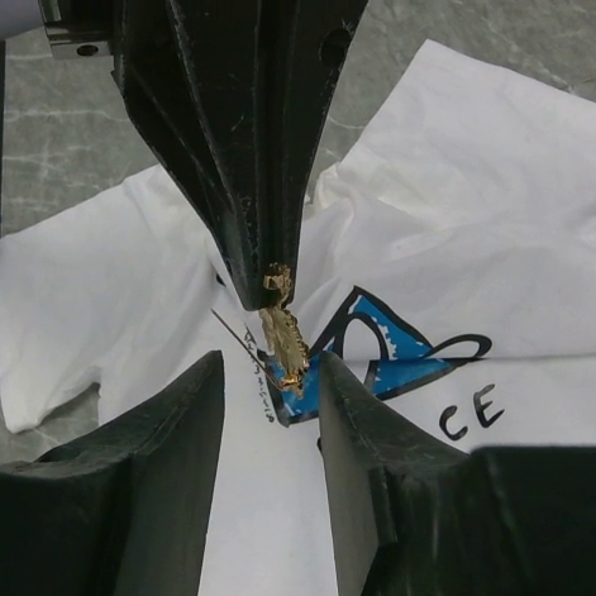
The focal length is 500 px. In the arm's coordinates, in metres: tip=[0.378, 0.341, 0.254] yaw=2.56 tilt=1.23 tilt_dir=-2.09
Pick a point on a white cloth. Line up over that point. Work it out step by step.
White cloth: at (456, 241)
Going straight down, the gripper lands at: (272, 365)
Gap right in the image ≈ 0.090 m
Gap up in the image ≈ 0.127 m
Image right, in the arm's axes = (cos(yaw), sin(yaw)) = (cos(2.56), sin(2.56)) = (-0.836, 0.549)
Image up, in the arm's axes = (-sin(yaw), cos(yaw)) = (-0.549, -0.836)
Move = gap right × image right + gap up × image up = 0.090 × (-0.836, 0.549) + 0.127 × (-0.549, -0.836) = (-0.145, -0.057) m
Goal = tip + move = (0.378, 0.341) + (-0.145, -0.057) = (0.233, 0.284) m
Length of the move = √((-0.145)² + (-0.057)²) = 0.156 m
Lined up already (within 0.02 m)? 0.156 ≥ 0.02, so no
